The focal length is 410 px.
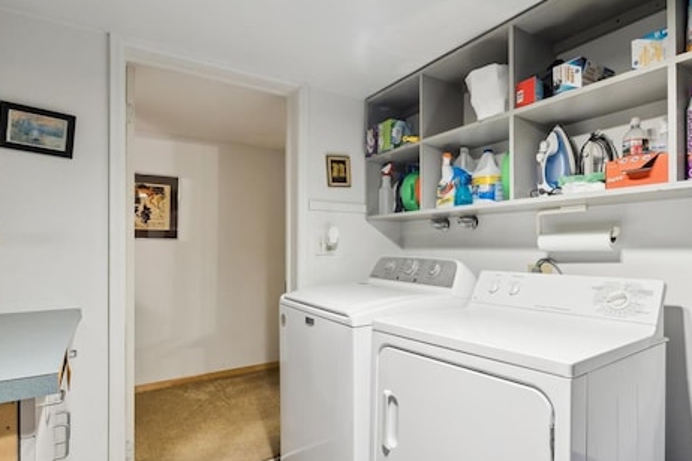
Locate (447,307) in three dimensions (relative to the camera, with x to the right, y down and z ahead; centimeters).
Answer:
(45, 34, 171)

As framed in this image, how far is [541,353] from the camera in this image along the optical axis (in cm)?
92

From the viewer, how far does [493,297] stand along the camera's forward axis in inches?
63.7

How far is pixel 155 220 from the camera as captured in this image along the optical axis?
3.74 m

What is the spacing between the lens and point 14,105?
178 centimetres

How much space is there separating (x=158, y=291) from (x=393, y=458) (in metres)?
3.00

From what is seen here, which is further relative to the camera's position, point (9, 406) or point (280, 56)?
point (280, 56)

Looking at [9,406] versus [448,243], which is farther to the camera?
[448,243]

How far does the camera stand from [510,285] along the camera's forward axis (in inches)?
62.3

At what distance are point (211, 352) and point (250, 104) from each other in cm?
230

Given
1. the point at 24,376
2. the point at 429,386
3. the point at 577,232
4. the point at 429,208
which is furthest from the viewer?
the point at 429,208

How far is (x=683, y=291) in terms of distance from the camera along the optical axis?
4.19 ft

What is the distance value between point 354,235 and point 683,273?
167 cm

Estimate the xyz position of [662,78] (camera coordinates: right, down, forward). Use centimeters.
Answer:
(99, -47, 121)

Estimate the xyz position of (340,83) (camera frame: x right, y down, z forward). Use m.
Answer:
(-0.01, -0.82, 2.38)

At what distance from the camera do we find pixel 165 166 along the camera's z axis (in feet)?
12.4

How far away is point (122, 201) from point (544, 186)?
5.96 feet

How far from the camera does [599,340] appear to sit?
3.44ft

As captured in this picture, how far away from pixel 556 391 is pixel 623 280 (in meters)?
0.62

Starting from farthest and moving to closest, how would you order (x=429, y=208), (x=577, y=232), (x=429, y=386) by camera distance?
1. (x=429, y=208)
2. (x=577, y=232)
3. (x=429, y=386)

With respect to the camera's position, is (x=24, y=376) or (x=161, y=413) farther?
(x=161, y=413)

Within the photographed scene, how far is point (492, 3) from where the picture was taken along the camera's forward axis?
1.57 meters

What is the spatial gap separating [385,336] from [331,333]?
29cm
